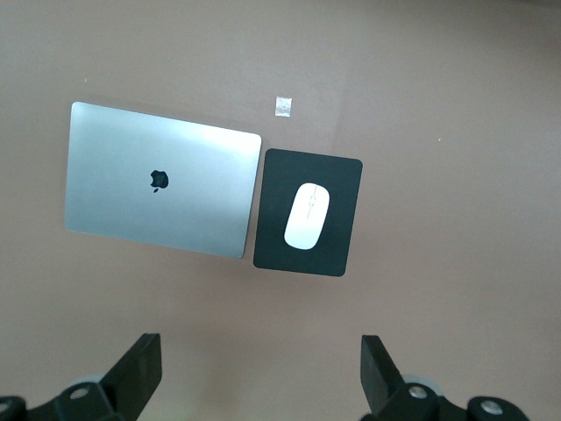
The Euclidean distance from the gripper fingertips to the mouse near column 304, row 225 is 42.2 centimeters.
